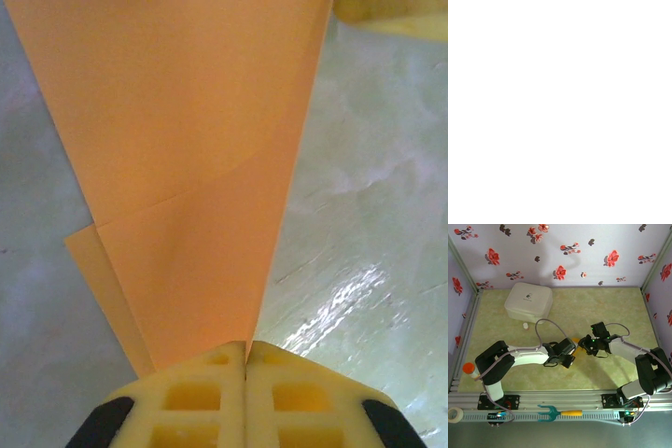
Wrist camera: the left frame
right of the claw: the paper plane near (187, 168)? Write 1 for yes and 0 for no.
0

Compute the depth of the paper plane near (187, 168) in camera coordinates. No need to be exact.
11 cm

